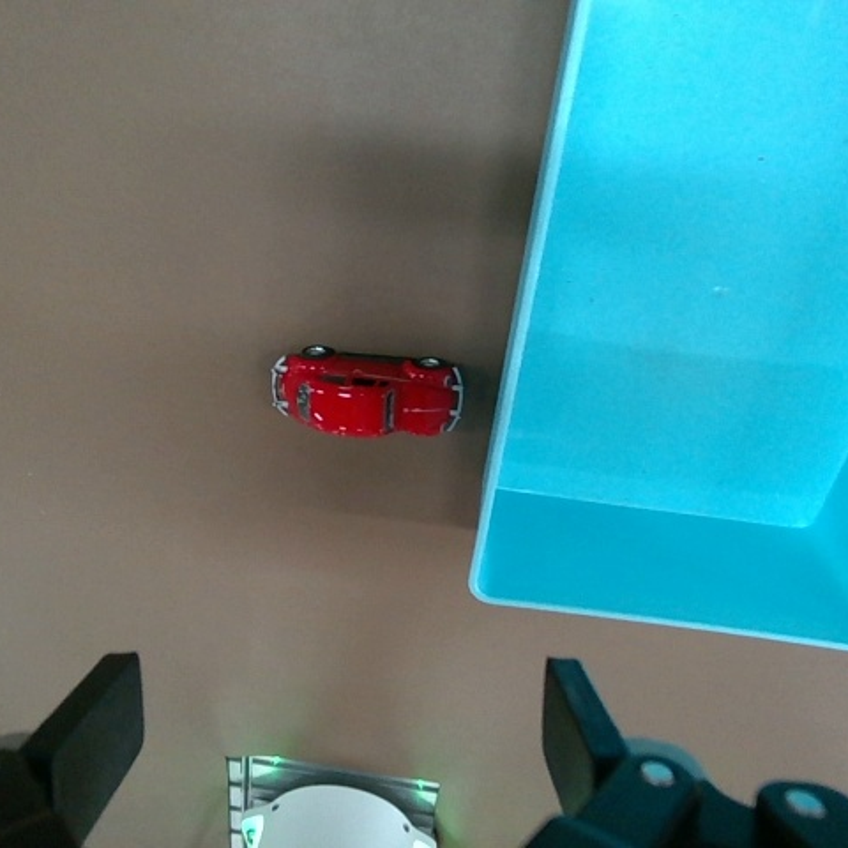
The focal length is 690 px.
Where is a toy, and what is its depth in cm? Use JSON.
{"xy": [338, 393], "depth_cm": 39.0}
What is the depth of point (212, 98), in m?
0.354
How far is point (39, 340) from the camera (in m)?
0.431
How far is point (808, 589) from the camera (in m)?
0.401
